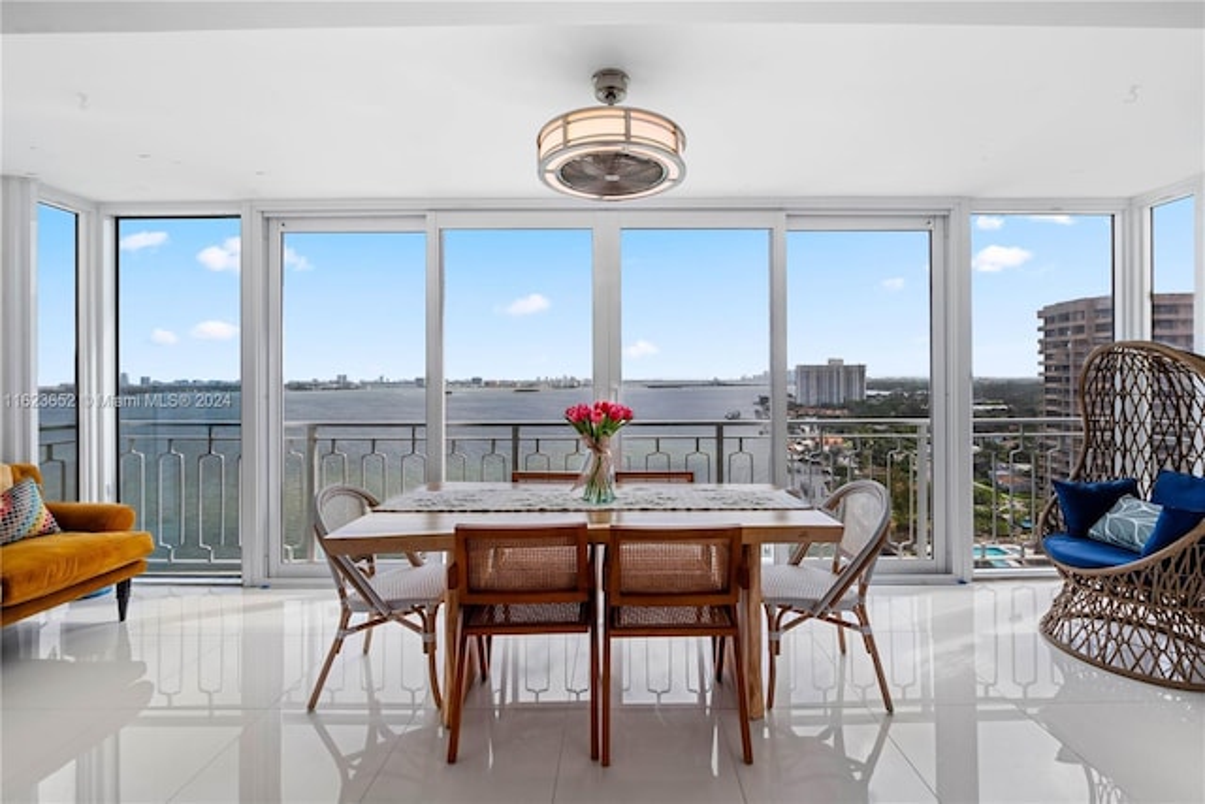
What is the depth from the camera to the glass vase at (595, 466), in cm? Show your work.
Edge pixels: (602, 436), (601, 504)
True size across the line of sight ≈ 29.2 cm
Size in pixels = √((602 − 601)² + (504 − 436)²) = 68 px
Focal length ≈ 640 px
Depth = focal length × true size / size in pixels = 640 × 29.2 / 68 = 274.8 cm
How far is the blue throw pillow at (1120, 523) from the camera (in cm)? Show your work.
Edge pixels: (1089, 529), (1145, 547)
True size across the line of sight ≈ 28.2 cm
Size in pixels = √((1145 − 1089)² + (547 − 529)²) = 59 px
Depth = focal length × true size / size in pixels = 640 × 28.2 / 59 = 305.9 cm
